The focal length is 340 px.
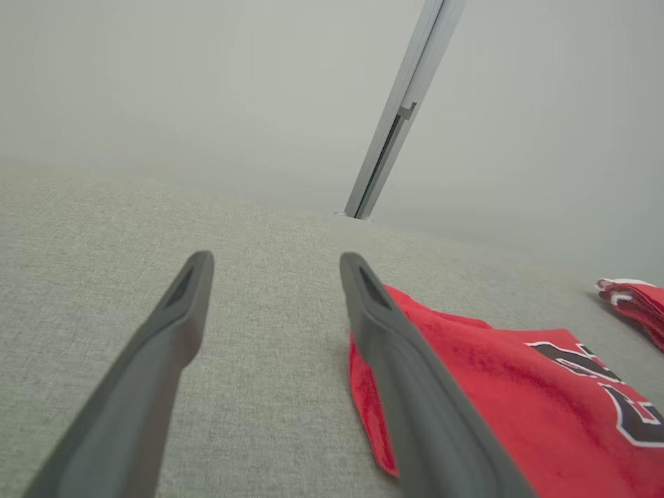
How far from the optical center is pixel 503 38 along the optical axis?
65.1 cm

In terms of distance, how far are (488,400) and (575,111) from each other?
77.0cm

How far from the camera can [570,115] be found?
75.1 cm

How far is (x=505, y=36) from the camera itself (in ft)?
2.131

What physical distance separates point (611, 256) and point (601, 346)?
2.519 feet

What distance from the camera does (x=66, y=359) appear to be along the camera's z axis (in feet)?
0.563

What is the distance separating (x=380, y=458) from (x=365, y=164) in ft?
2.096

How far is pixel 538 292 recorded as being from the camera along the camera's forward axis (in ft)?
1.435

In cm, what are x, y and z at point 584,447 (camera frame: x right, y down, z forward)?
(15.1, 11.9, 21.9)

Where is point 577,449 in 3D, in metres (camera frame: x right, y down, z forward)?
(0.146, 0.120, 0.217)

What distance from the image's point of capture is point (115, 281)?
229 millimetres

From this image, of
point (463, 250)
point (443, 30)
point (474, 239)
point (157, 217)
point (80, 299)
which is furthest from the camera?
point (474, 239)

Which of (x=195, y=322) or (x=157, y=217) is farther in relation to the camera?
(x=157, y=217)

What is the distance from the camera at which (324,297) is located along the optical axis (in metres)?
0.291

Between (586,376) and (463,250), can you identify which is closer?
(586,376)

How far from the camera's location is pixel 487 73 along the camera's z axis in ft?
2.238

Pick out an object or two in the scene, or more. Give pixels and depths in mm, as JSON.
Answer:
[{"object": "garment", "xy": [523, 393], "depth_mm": 233}]

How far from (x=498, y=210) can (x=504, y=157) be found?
134mm
